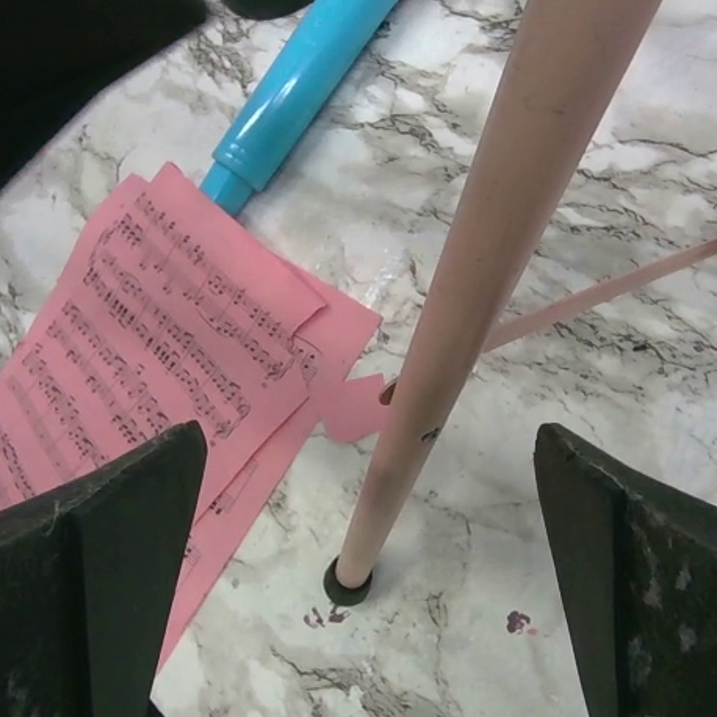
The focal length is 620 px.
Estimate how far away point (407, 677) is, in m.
0.251
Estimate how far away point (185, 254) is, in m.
0.330
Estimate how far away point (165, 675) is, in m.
0.292
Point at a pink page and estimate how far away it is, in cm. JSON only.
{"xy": [168, 318], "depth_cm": 33.7}
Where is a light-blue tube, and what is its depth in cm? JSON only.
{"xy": [348, 10], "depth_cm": 31.4}
